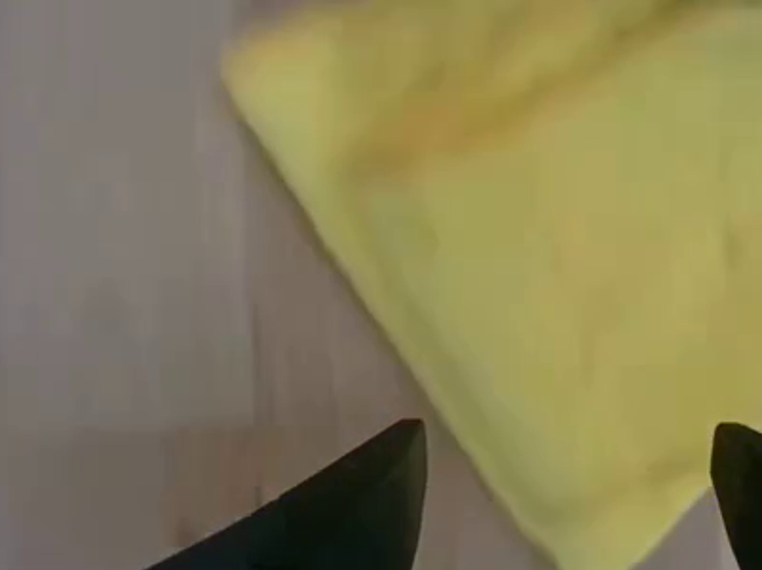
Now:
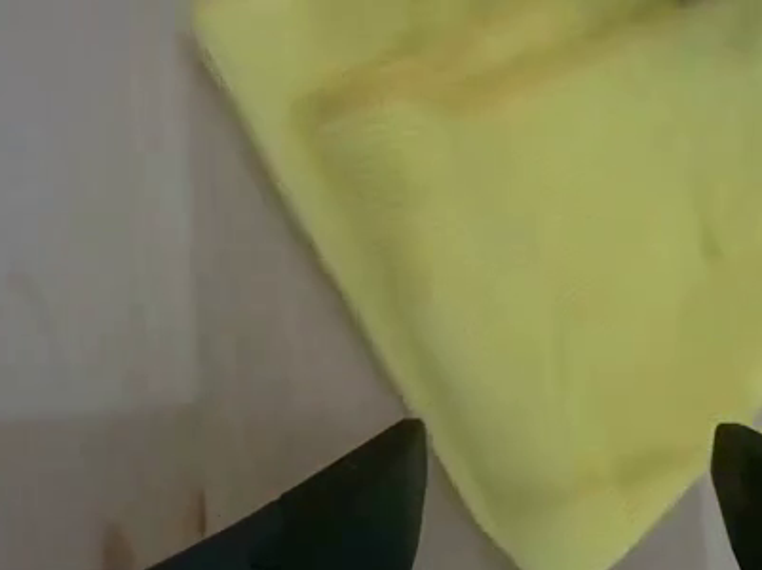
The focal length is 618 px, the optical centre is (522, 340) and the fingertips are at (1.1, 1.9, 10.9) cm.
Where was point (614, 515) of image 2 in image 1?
[641, 507]
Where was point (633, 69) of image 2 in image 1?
[653, 83]
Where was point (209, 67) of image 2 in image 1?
[250, 125]
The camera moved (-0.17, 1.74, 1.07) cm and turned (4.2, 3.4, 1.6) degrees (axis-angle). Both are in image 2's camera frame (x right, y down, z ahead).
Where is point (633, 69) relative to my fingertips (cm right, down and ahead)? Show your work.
Same point in image 1: (653, 83)
Lens distortion: small
With the camera's turn undone = (653, 83) rotated by (-4.2, -3.4, -1.6) degrees = (606, 134)
Parallax in y = 134 − 69 = 65 px
Pixels from centre = 134 − 340 = -206 px
Depth = (focal length × move down − pixels from centre × move ahead) / parallax = (618 × 1.74 − (-206) × 1.07) / 65 = (1075.32 − (-220.42)) / 65 = 1295.74 / 65 = 19.9 cm
Right of the camera = (x − centre x) × depth / focal length = (633 − 522) × 19.9 / 618 = 3.6 cm
Down from the camera = (y − centre y) × depth / focal length = (69 − 340) × 19.9 / 618 = -8.7 cm
Offset = (right, down, depth) − fingertips = (3.6, -8.7, 19.9) − (1.1, 1.9, 10.9) = (2.5, -10.6, 9.0) cm
Between the fingers? no
